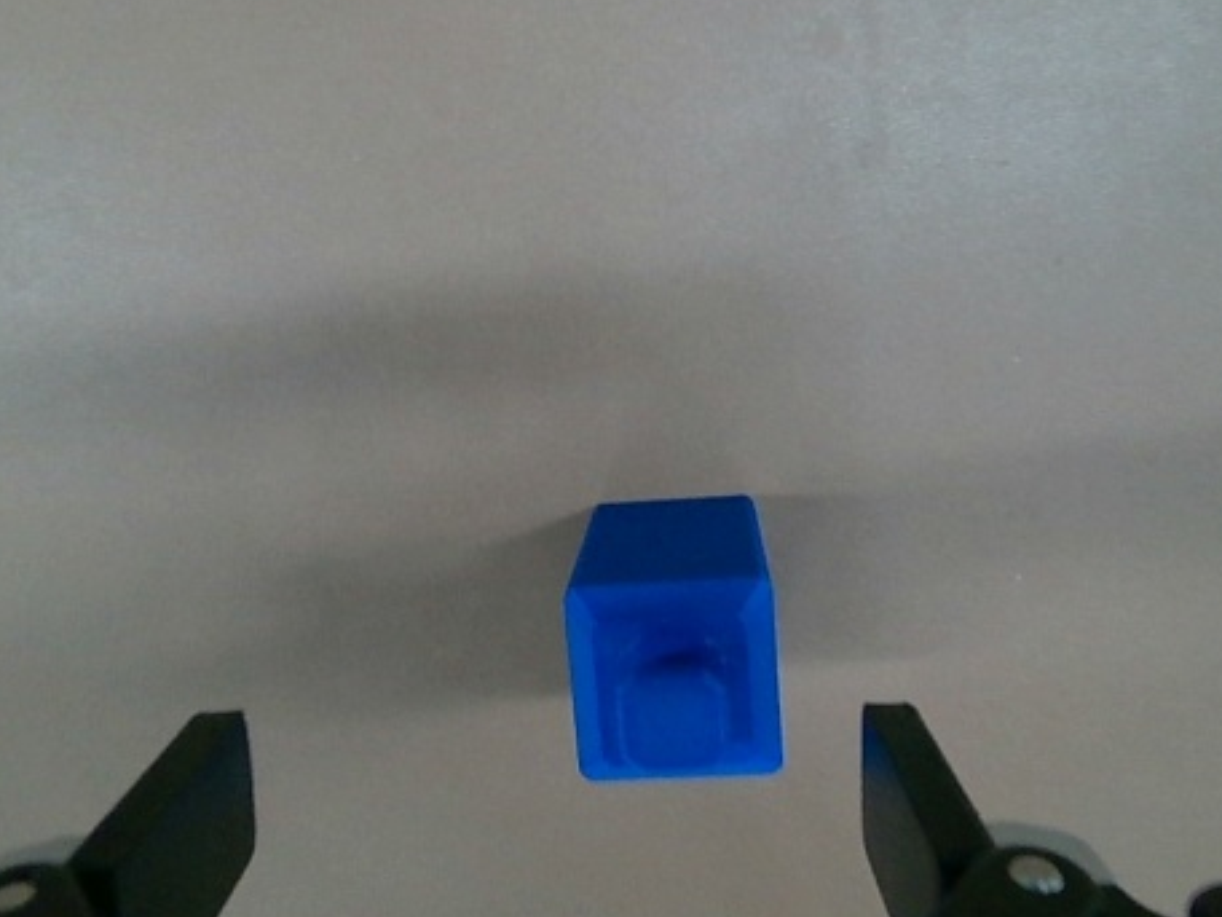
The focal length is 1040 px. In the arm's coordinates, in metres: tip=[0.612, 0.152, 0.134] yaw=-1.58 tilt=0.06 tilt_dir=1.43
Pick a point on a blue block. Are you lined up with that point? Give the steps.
Blue block: pixel (668, 596)
Where the gripper would land: (631, 472)
Error right in the image ~ 0.012 m
Error up in the image ~ -0.012 m
Image right, in the arm's axes = (cos(yaw), sin(yaw)) = (cos(-1.58), sin(-1.58)) = (-0.009, -1.000)
Image up, in the arm's axes = (-sin(yaw), cos(yaw)) = (1.000, -0.009)
Move = error right * image right + error up * image up = 0.012 * (-0.009, -1.000) + (-0.012) * (1.000, -0.009) = (-0.012, -0.012) m
New position = tip + move = (0.612, 0.152) + (-0.012, -0.012) = (0.600, 0.140) m
Distance to move = sqrt((-0.012)**2 + (-0.012)**2) = 0.017 m
Lined up (within 0.02 m)? 0.017 < 0.02, so yes
